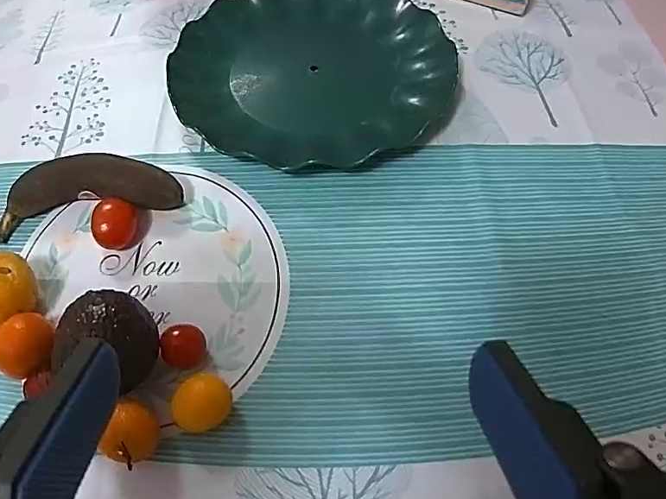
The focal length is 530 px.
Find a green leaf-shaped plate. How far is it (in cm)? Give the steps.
Pixel: (307, 70)
Opposite edges: (167, 76), (458, 66)
Size in pixels = sqrt((458 - 167)^2 + (76 - 66)^2) = 291 px
Physical size ≈ 24.0 cm
Depth = focal length * physical size / size in pixels = 530 * 24.0 / 291 = 43.7 cm
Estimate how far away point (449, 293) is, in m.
0.325
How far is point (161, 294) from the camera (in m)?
0.337
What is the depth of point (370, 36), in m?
0.458
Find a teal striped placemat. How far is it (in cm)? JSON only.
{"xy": [614, 265], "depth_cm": 32.4}
